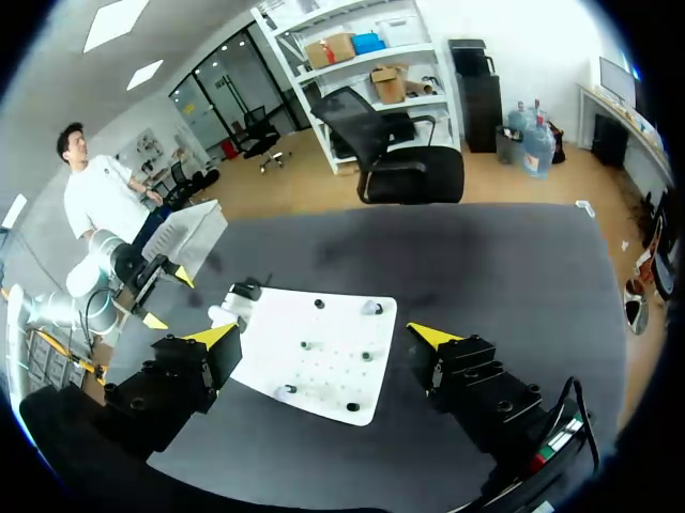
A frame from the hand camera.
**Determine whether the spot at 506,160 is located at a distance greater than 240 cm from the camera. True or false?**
False

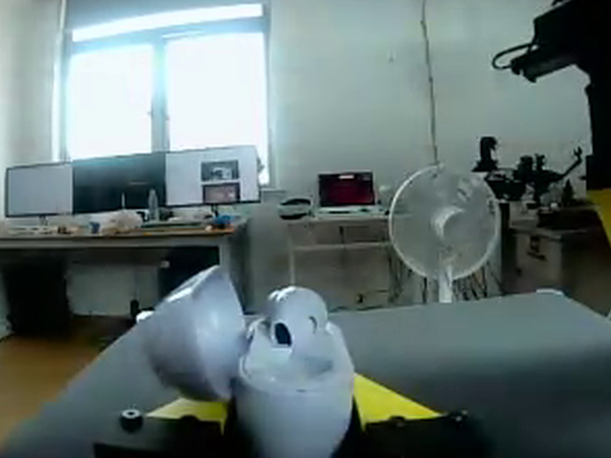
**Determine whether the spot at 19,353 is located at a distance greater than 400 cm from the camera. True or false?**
False

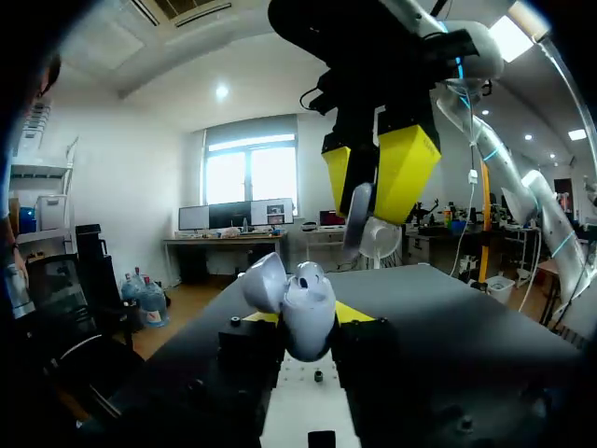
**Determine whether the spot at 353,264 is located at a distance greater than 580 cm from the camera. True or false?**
False

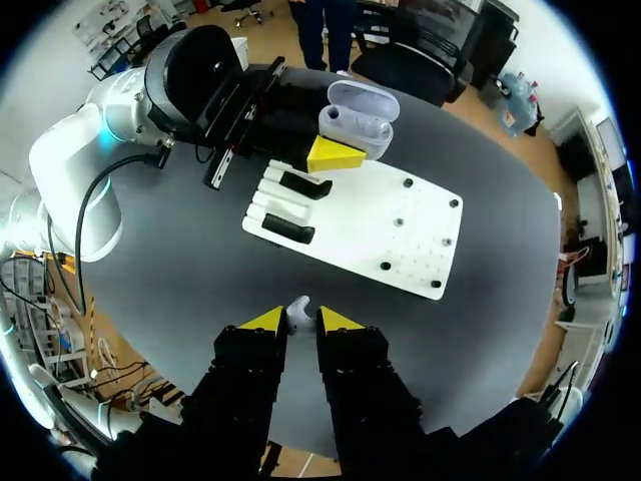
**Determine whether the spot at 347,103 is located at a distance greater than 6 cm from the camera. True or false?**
True

